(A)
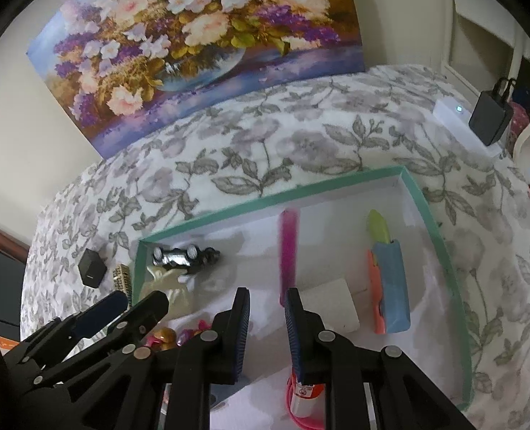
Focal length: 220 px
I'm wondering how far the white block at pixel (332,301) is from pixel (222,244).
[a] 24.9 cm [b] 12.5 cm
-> b
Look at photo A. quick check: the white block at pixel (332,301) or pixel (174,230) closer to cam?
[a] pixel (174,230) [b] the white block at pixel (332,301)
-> b
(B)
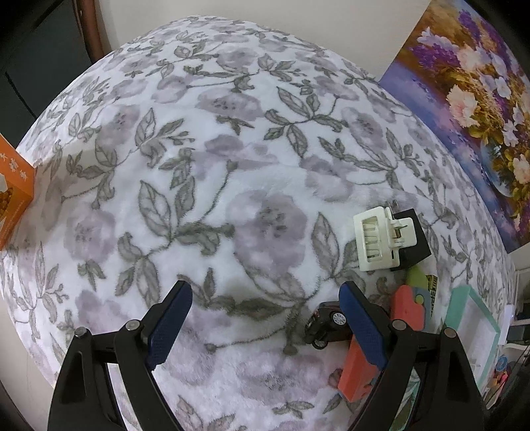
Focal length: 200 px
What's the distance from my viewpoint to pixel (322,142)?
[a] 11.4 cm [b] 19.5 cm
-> b
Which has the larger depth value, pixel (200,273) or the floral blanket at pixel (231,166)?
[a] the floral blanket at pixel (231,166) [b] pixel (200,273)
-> a
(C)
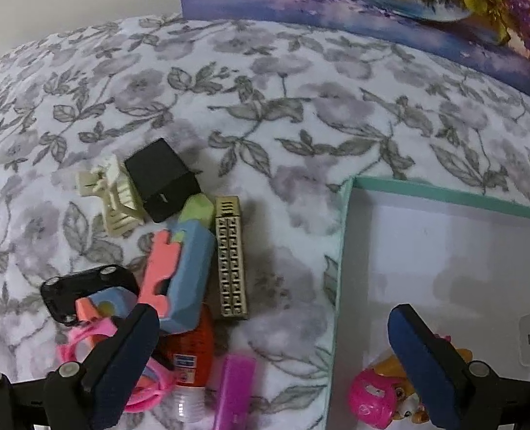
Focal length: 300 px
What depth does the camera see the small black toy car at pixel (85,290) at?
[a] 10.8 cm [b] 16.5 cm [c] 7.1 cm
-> b
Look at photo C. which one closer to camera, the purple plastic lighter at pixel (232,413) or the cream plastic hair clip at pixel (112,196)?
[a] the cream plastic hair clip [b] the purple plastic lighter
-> b
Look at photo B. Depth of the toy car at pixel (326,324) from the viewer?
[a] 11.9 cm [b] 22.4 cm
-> a
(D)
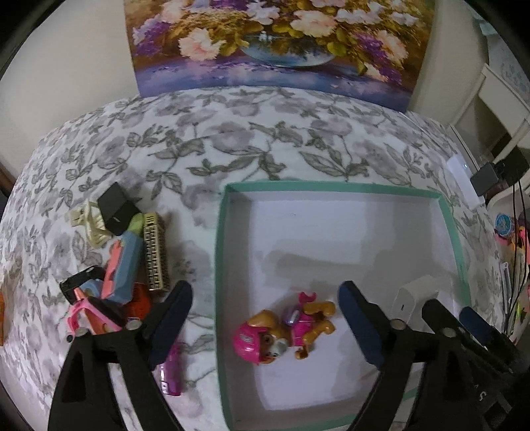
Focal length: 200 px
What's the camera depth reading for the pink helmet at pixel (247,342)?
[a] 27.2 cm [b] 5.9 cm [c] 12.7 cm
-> c
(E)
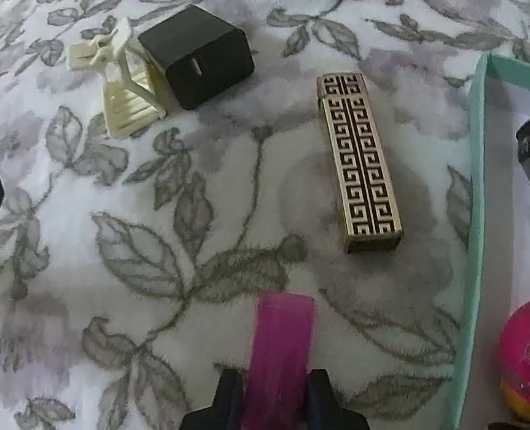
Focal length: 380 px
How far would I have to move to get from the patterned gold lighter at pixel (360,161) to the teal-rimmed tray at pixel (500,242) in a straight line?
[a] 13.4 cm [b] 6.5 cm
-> b
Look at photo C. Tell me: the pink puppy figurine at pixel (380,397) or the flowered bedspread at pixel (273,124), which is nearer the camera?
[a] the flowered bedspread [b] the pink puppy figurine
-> b
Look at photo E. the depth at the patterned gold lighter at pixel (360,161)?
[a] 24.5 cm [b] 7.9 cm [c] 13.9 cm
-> c
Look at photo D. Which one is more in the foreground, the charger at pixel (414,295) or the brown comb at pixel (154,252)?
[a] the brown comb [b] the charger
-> b
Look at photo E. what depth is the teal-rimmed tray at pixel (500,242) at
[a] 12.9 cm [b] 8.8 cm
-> a
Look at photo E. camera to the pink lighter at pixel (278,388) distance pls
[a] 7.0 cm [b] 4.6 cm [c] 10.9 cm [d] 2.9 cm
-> c
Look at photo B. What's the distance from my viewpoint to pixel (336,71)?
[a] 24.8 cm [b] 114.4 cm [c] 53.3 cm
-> a
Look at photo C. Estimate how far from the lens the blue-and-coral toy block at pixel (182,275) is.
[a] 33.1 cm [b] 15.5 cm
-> b
